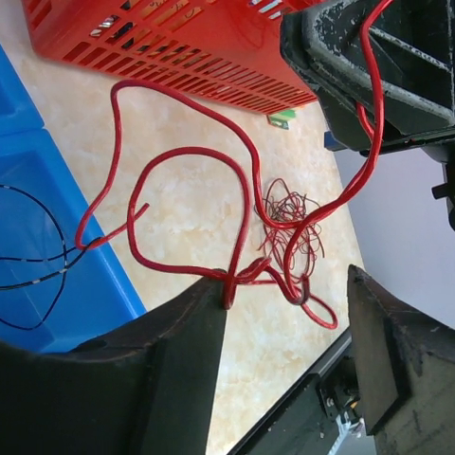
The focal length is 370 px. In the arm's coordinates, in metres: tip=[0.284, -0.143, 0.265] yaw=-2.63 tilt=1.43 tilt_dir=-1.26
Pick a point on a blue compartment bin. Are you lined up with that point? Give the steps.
Blue compartment bin: at (99, 300)
Spot straight below the gripper: (28, 336)
Gap right in the picture ~ 0.007 m
Gap up in the picture ~ 0.016 m
Picture right, in the arm's axes = (cos(yaw), sin(yaw)) = (cos(-2.63), sin(-2.63)) = (-0.872, -0.490)
Picture up, in the arm's axes = (-sin(yaw), cos(yaw)) = (0.490, -0.872)
Move = gap right * picture right + gap up * picture up = 0.007 * (-0.872, -0.490) + 0.016 * (0.490, -0.872) = (0.002, -0.017) m
Target = tip + move = (0.284, -0.143) + (0.002, -0.017) = (0.286, -0.160) m
Length of the move = sqrt(0.002**2 + (-0.017)**2) = 0.017 m
Lined up (within 0.02 m)? 0.017 < 0.02, so yes
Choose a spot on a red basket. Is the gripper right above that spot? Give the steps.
Red basket: at (212, 49)
Spot straight below the gripper: (28, 336)
Gap right in the picture ~ 0.043 m
Gap up in the picture ~ 0.271 m
Picture right, in the arm's axes = (cos(yaw), sin(yaw)) = (cos(-2.63), sin(-2.63)) = (-0.872, -0.490)
Picture up, in the arm's axes = (-sin(yaw), cos(yaw)) = (0.490, -0.872)
Move = gap right * picture right + gap up * picture up = 0.043 * (-0.872, -0.490) + 0.271 * (0.490, -0.872) = (0.095, -0.257) m
Target = tip + move = (0.284, -0.143) + (0.095, -0.257) = (0.379, -0.400) m
Length of the move = sqrt(0.095**2 + (-0.257)**2) = 0.274 m
Lined up (within 0.02 m)? 0.274 >= 0.02, so no
